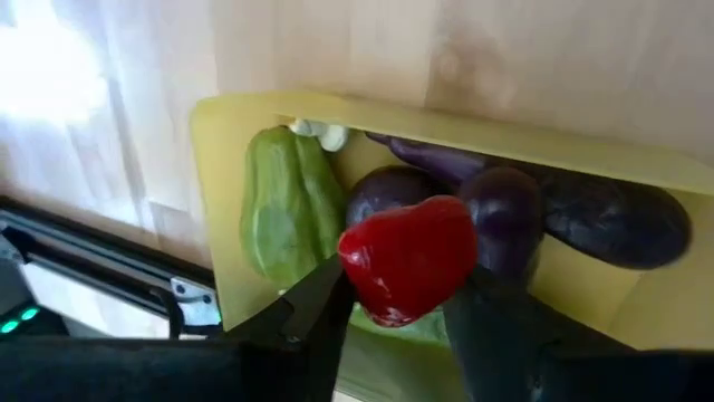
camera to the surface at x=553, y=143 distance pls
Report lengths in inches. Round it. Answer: Around 6 inches.
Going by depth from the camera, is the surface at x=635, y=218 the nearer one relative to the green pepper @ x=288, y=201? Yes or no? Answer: Yes.
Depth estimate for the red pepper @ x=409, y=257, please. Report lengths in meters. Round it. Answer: Around 0.08 meters.
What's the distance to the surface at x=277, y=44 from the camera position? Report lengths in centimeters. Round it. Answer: Around 22 centimeters.
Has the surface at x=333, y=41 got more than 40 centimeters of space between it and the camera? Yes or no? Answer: No.
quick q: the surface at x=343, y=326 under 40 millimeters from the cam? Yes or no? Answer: No.
